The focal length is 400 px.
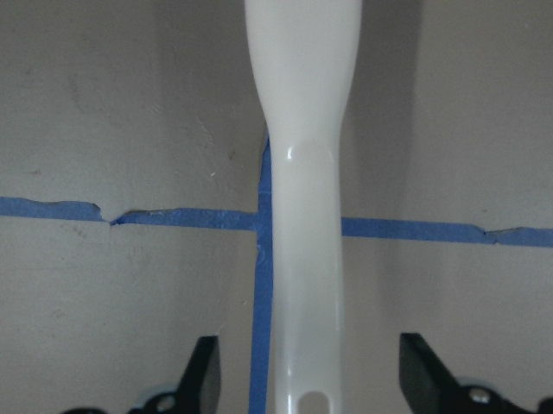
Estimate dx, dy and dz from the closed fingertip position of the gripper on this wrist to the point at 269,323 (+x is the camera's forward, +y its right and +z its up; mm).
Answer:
(54, -17, -4)

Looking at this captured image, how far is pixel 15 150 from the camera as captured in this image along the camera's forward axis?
19.4cm

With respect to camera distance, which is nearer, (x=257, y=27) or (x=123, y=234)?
(x=257, y=27)

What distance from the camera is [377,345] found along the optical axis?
0.216 m

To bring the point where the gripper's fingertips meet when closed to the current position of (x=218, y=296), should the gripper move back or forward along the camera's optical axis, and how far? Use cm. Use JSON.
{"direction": "forward", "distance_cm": 5.1}

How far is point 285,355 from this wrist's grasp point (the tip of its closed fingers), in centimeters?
2.2

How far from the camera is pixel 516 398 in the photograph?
0.222 m

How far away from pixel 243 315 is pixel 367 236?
7.8cm

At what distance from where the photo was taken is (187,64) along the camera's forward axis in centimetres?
18.2

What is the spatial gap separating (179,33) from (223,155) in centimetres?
5.8

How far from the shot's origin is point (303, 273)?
0.137 meters

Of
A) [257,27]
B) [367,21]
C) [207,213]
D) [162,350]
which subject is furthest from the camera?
[162,350]

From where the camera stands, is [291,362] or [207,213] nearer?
[291,362]

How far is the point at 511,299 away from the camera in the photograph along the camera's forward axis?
207mm

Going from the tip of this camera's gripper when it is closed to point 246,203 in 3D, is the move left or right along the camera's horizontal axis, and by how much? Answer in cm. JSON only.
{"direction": "left", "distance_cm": 2.8}

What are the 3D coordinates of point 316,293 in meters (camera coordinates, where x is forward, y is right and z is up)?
(0.138, 0.013, -0.029)

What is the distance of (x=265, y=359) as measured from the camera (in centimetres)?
22.0

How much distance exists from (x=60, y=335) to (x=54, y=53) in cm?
14.7

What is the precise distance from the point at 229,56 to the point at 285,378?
13.7 centimetres

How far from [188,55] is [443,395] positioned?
0.164m

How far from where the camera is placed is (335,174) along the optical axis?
0.461 feet

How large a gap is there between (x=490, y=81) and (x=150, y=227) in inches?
6.87

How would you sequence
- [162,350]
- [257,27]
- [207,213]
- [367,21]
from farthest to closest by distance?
[162,350] > [207,213] > [367,21] > [257,27]

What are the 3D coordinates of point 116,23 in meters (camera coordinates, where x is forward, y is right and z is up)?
(0.178, -0.072, 0.083)

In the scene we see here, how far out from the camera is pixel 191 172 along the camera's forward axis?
19.5cm

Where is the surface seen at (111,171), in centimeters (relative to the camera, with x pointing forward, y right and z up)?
(19.6, -8.1, 1.8)
